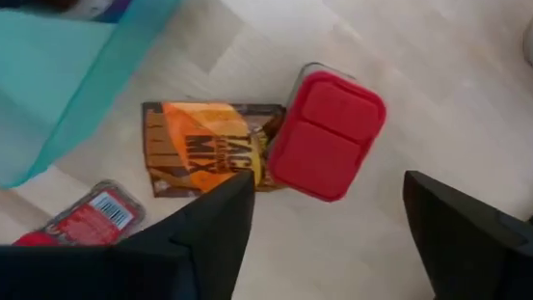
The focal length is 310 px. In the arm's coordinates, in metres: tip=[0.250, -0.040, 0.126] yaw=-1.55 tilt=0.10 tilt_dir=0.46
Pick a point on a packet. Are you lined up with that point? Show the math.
Packet: pixel (206, 137)
Where the gripper would land: (325, 135)
Error right in the image: about -0.084 m
Error up in the image: about -0.021 m
Image right, in the arm's axes = (cos(yaw), sin(yaw)) = (cos(-1.55), sin(-1.55)) = (0.021, -1.000)
Image up, in the arm's axes = (-sin(yaw), cos(yaw)) = (1.000, 0.021)
Move = error right * image right + error up * image up = -0.084 * (0.021, -1.000) + (-0.021) * (1.000, 0.021) = (-0.023, 0.084) m
Goal = tip + move = (0.250, -0.040) + (-0.023, 0.084) = (0.227, 0.044) m
Distance to move = sqrt((-0.023)^2 + 0.084^2) = 0.087 m
Lined up (within 0.02 m)? 0.087 >= 0.02, so no
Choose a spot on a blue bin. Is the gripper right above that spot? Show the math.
Blue bin: pixel (65, 62)
Where the gripper would land: (325, 135)
Error right in the image: about -0.193 m
Error up in the image: about 0.032 m
Image right, in the arm's axes = (cos(yaw), sin(yaw)) = (cos(-1.55), sin(-1.55)) = (0.021, -1.000)
Image up, in the arm's axes = (-sin(yaw), cos(yaw)) = (1.000, 0.021)
Move = error right * image right + error up * image up = -0.193 * (0.021, -1.000) + 0.032 * (1.000, 0.021) = (0.028, 0.194) m
Goal = tip + move = (0.250, -0.040) + (0.028, 0.194) = (0.278, 0.154) m
Distance to move = sqrt(0.028^2 + 0.194^2) = 0.196 m
Lined up (within 0.02 m)? 0.196 >= 0.02, so no
